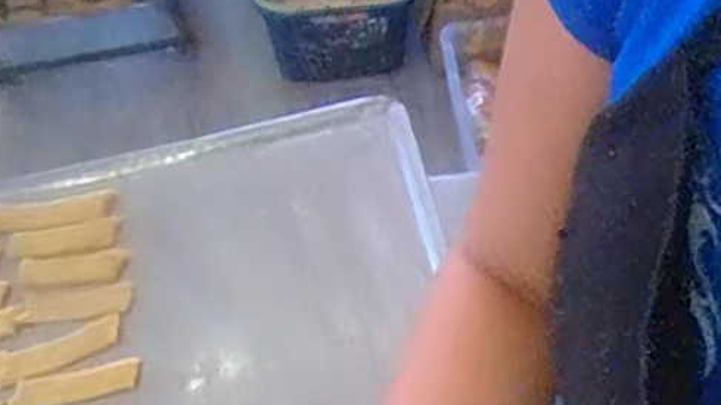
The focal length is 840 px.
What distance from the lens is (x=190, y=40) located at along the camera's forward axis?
1.603 metres

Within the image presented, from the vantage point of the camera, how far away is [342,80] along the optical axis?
4.989ft

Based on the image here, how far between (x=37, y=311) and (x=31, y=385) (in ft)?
0.135

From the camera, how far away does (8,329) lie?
1.548 ft

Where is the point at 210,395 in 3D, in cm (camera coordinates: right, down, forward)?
(-7.9, 10.3, 45.5)

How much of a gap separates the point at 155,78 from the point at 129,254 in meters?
1.222

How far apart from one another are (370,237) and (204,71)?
1254 mm

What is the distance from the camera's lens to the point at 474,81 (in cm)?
136.2

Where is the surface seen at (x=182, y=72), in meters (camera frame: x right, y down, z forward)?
(-0.349, -0.256, 1.671)

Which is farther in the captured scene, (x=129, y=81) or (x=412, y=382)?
(x=129, y=81)

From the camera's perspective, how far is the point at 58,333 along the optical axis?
47.1 centimetres

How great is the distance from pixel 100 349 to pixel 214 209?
10.1 centimetres

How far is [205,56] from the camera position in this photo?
1.656 m

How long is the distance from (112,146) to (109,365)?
1.389 m

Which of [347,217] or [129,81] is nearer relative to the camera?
[347,217]

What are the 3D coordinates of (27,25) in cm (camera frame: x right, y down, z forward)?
(-53.5, -28.6, 138.3)

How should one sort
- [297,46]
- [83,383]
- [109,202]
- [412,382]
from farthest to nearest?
[297,46]
[109,202]
[83,383]
[412,382]

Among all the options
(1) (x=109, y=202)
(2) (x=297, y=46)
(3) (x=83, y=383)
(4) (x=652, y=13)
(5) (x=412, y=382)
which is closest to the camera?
(4) (x=652, y=13)

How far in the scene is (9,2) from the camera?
1338mm

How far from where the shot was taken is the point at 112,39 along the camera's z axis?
149.5 cm

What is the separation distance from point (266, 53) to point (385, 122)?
127.9 centimetres

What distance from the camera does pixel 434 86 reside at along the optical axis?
5.209 ft

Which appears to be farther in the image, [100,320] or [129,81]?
[129,81]
